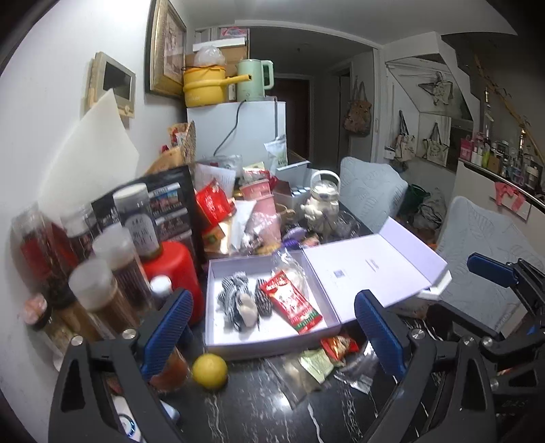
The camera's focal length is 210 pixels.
farther-by the striped black-and-white soft toy at <238, 299> vs the open lilac box at <218, 344> - 0.08 m
Euclidean the spot at <316, 186>–the white teapot at <323, 200> - 0.05 m
depth reading for the spot at <164, 129> - 0.78 m
range offset the white teapot at <323, 200> behind the yellow lemon at <209, 370> - 0.36 m
the red snack packet at <291, 301> behind the red canister at <173, 269> (depth) - 0.09 m
the spot at <98, 157> or the spot at <439, 156> farther away - the spot at <439, 156>
farther-by the spot at <349, 168> vs the spot at <316, 186> - 0.29 m
